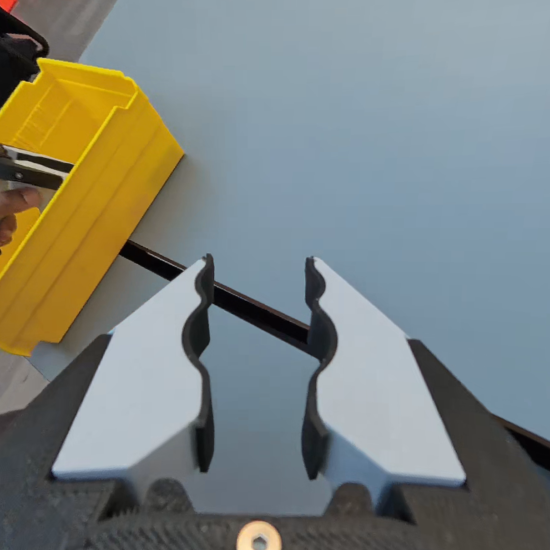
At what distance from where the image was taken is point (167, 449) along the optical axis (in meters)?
0.064

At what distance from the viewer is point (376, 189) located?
0.325 meters

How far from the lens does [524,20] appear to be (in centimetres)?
33.4

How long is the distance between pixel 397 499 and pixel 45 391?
0.236 feet

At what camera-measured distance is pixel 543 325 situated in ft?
0.786

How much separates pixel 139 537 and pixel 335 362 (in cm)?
5.1

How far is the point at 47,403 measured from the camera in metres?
0.071

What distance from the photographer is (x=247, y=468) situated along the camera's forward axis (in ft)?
0.892

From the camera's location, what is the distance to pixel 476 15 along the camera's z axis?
35.5 cm

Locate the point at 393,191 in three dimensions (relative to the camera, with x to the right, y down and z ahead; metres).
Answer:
(0.098, -0.068, 0.318)

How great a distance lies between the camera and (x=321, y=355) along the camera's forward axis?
4.16 inches

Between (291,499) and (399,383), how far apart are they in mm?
221

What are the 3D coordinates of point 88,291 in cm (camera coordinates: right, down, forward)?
(-21.2, 2.2, 40.5)

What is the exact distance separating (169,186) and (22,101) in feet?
0.736

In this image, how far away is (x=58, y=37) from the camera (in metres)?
2.852

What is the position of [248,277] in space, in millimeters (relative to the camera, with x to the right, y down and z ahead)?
(-27, 5, 340)
